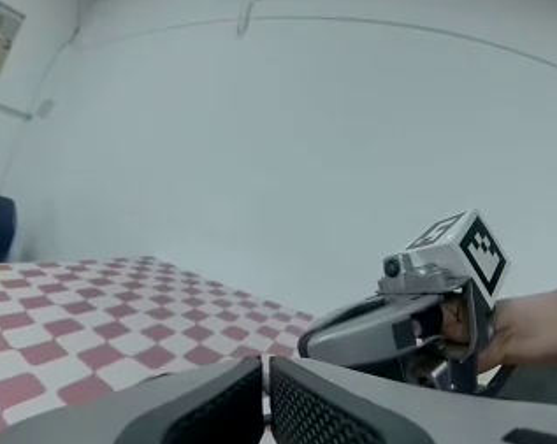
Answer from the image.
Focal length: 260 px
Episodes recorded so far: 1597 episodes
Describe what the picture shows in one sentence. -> A low view across a red and white checked surface toward a plain pale wall, with a hand at the right holding a grey device topped by a white cube with black and white markers.
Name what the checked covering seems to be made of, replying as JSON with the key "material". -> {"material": "fabric or plastic sheet"}
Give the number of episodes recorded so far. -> 1597 episodes
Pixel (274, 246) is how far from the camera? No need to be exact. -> 112 centimetres
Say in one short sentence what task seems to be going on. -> Someone seems to be using hand-held grippers at a table, though the exact task isn't clear.
